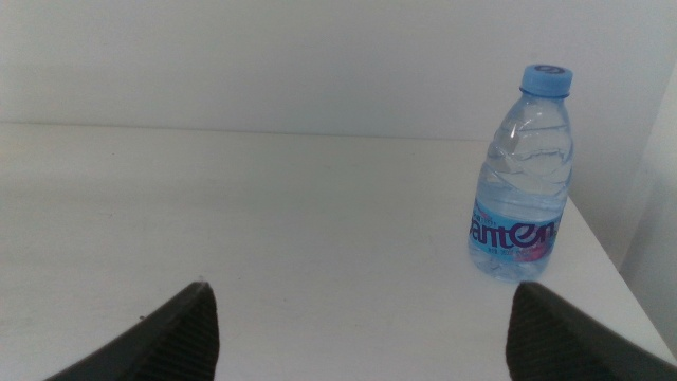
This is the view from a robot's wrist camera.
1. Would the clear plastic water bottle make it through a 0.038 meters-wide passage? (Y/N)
N
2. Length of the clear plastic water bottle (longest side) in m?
0.165 meters
